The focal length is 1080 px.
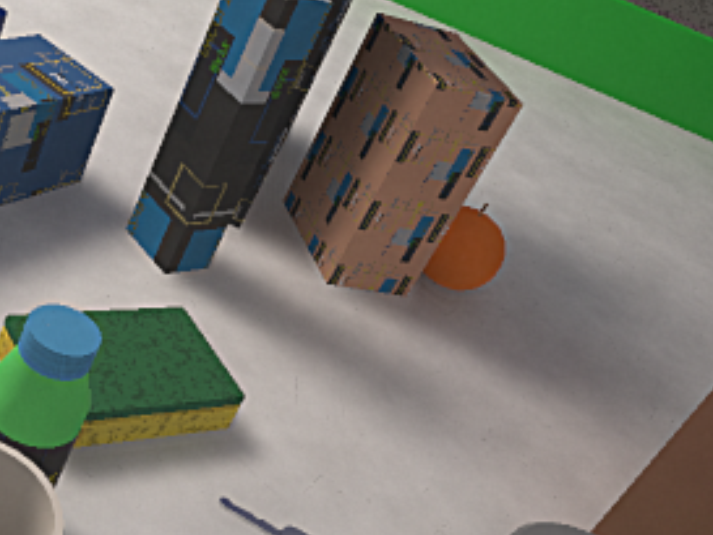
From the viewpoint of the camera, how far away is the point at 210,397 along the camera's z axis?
0.55 metres

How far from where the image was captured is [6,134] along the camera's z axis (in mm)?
602

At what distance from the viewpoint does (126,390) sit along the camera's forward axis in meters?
0.52

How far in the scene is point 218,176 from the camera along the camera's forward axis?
636 millimetres

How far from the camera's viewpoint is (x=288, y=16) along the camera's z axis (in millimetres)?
586
